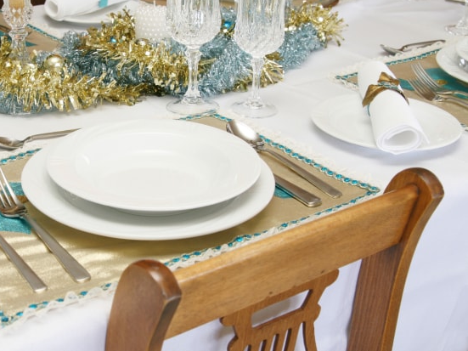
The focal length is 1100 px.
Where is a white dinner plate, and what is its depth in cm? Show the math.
Position in the image: (138, 223)
Edges: (30, 200), (254, 216)
Apparent span = √((254 − 30)² + (216 − 200)²) = 225 px
Physical span ≈ 22.2 cm
Distance from the camera = focal length × physical span ÷ apparent span = 1100 × 22.2 ÷ 225 = 108.5 cm
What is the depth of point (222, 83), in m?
1.432
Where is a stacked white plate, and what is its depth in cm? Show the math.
Position in the image: (148, 179)
Edges: (22, 179), (273, 181)
Apparent span = √((273 − 22)² + (181 − 179)²) = 251 px
Physical span ≈ 26.2 cm
Distance from the camera = focal length × physical span ÷ apparent span = 1100 × 26.2 ÷ 251 = 114.8 cm
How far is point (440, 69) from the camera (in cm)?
156.9
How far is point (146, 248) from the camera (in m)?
1.064
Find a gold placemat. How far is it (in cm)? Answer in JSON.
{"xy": [83, 245], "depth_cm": 106.8}
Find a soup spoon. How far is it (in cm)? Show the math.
Position in the image: (290, 164)
Edges: (228, 122), (339, 196)
Apparent span = √((339 − 228)² + (196 − 122)²) = 133 px
Physical span ≈ 15.5 cm
Distance from the camera = focal length × physical span ÷ apparent span = 1100 × 15.5 ÷ 133 = 128.2 cm
